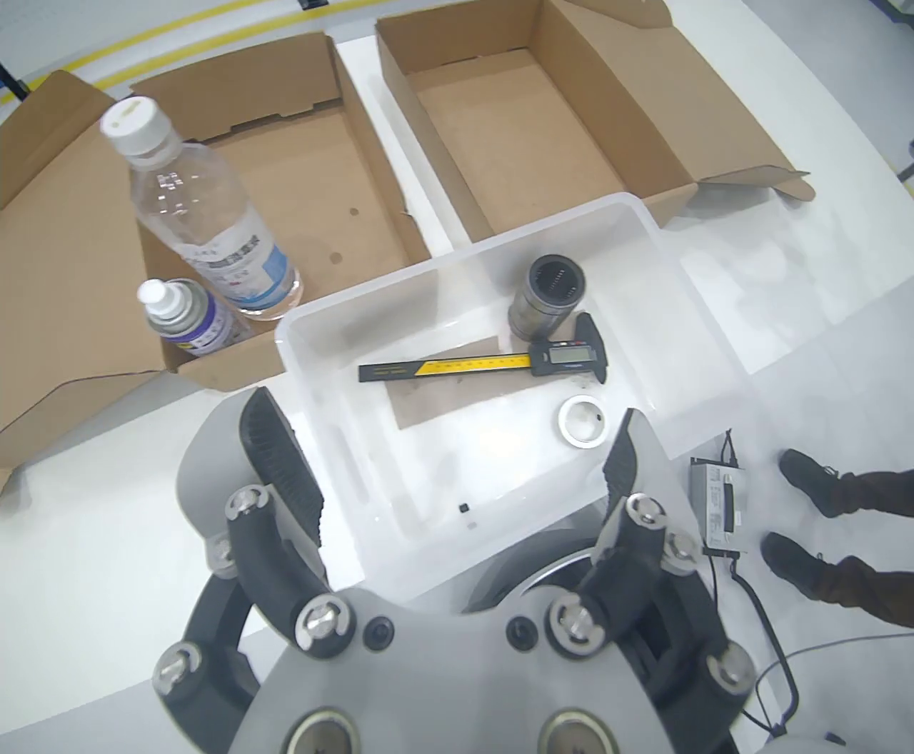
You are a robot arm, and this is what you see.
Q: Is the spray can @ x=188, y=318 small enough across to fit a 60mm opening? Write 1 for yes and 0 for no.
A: 1
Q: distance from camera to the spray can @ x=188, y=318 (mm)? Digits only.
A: 220
